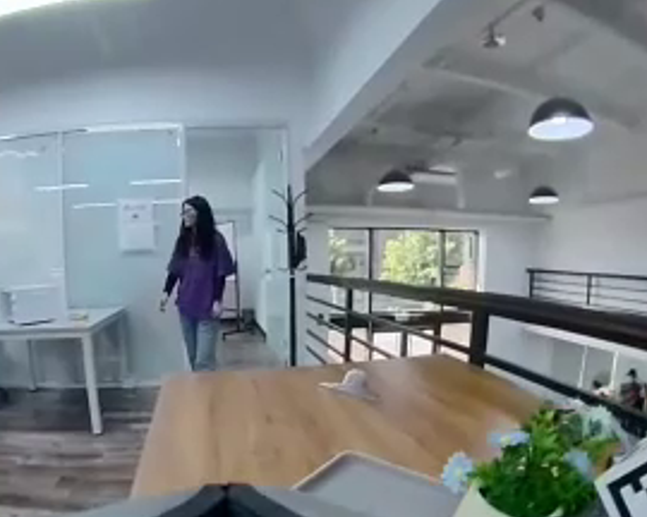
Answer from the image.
From where the picture was taken, the surface at <485, 372> is about one hundred twelve centimetres away.
As far as I can tell, the surface at <152, 190> is two hundred ninety centimetres from the camera.
The camera is separated from the surface at <525, 259> by seven hundred five centimetres.
The distance from the camera to the surface at <161, 1> is two hundred seventy-one centimetres.
distance from the surface at <140, 41> to the surface at <485, 372> is roughly three hundred fifty-nine centimetres
The image puts the surface at <276, 27> at a depth of three hundred nineteen centimetres.
The depth at the surface at <27, 106> is two hundred fifty-two centimetres.
